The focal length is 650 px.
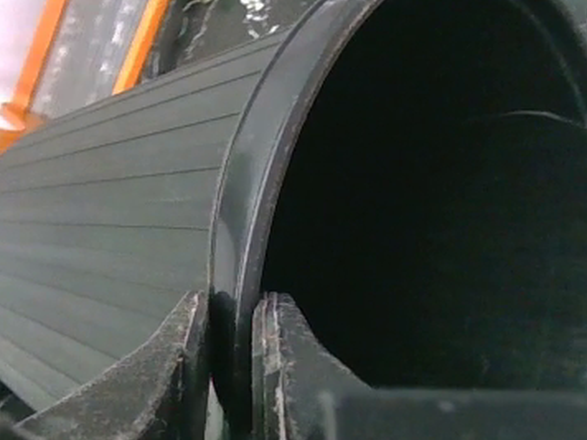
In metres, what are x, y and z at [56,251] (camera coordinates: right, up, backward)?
(-0.084, -0.011, -0.227)

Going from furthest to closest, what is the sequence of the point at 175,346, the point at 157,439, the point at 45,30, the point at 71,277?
the point at 45,30
the point at 71,277
the point at 175,346
the point at 157,439

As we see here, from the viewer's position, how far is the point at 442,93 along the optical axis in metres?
0.24

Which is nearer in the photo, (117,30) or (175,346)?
(175,346)

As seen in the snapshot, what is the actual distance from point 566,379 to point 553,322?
2.2 cm

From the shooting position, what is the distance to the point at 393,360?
25.4 cm

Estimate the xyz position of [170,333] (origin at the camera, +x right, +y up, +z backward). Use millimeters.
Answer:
(-21, -20, -111)

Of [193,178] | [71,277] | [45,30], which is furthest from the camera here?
[45,30]

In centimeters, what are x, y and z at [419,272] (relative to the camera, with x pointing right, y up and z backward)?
(5.1, -2.1, -26.2)

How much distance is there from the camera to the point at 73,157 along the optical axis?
248 mm

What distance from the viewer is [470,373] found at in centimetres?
24.8

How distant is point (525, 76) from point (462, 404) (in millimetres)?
214

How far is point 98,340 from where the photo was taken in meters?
0.19

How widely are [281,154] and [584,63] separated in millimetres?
132

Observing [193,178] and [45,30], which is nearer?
[193,178]

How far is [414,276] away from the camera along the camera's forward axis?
0.26 metres

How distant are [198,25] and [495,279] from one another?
363 mm

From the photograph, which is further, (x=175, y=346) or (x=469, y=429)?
(x=175, y=346)

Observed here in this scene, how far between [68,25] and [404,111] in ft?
1.68

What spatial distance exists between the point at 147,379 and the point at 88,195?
5.74 inches

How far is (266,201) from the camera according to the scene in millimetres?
135

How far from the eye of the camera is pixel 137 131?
215 mm

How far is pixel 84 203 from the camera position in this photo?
0.22 m
